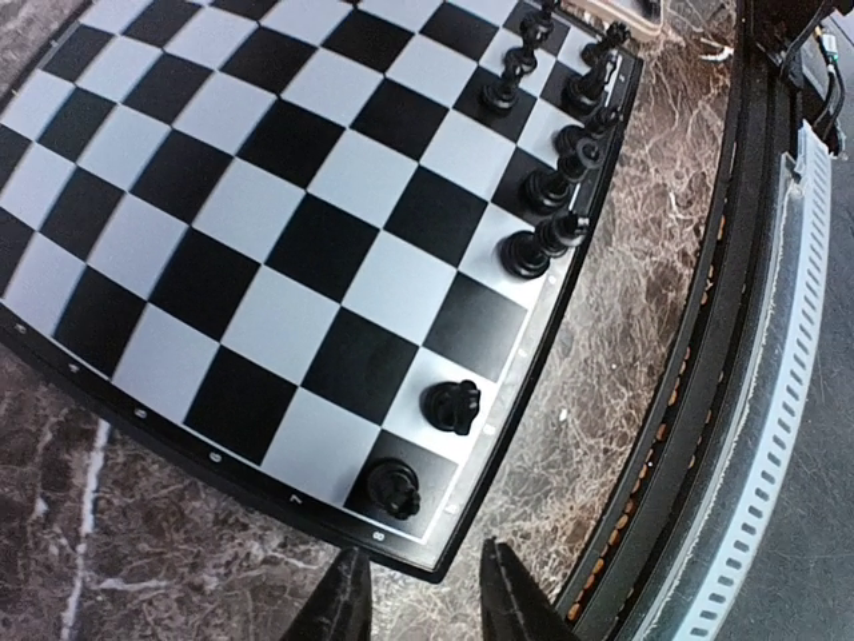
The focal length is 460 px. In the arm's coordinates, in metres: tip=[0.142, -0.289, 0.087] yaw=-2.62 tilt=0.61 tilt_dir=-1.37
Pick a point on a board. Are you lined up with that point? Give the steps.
Board: pixel (262, 200)
Spot straight below the gripper: (388, 505)
Error right in the picture: about -0.047 m
Error up in the picture: about 0.108 m
Picture right, in the arm's axes = (cos(yaw), sin(yaw)) = (cos(-2.62), sin(-2.62)) = (-0.867, -0.498)
Picture up, in the arm's axes = (-sin(yaw), cos(yaw)) = (0.498, -0.867)
Move = error right * picture right + error up * picture up = -0.047 * (-0.867, -0.498) + 0.108 * (0.498, -0.867) = (0.095, -0.070) m
New position = tip + move = (0.142, -0.289) + (0.095, -0.070) = (0.237, -0.359) m
Length of the move = sqrt(0.095^2 + (-0.070)^2) = 0.118 m
Lined up (within 0.02 m)? 0.118 >= 0.02, so no
